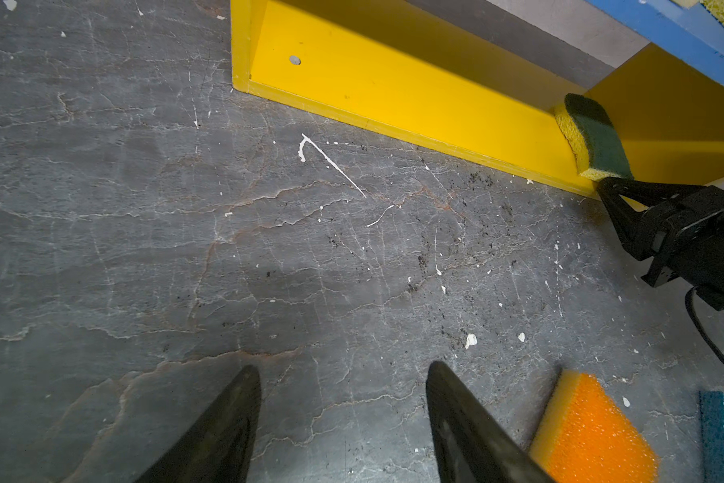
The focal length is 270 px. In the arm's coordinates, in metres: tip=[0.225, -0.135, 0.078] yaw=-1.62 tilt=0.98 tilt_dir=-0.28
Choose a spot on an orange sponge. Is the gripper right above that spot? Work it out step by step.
Orange sponge: at (590, 431)
Spot straight below the gripper: (302, 382)
Offset right in the picture ≈ 0.193 m
Offset up in the picture ≈ -0.028 m
Picture right, in the arm's axes = (cos(yaw), sin(yaw)) = (cos(-1.62), sin(-1.62)) = (-0.049, -0.999)
Picture up, in the arm's axes = (-sin(yaw), cos(yaw)) = (0.999, -0.049)
Move = offset right * picture right + offset up * picture up = 0.193 * (-0.049, -0.999) + (-0.028) * (0.999, -0.049) = (-0.037, -0.191) m
Target = tip + move = (0.225, -0.135) + (-0.037, -0.191) = (0.188, -0.326) m
Distance to move = sqrt((-0.037)^2 + (-0.191)^2) = 0.195 m
Lined up (within 0.02 m)? 0.195 >= 0.02, so no
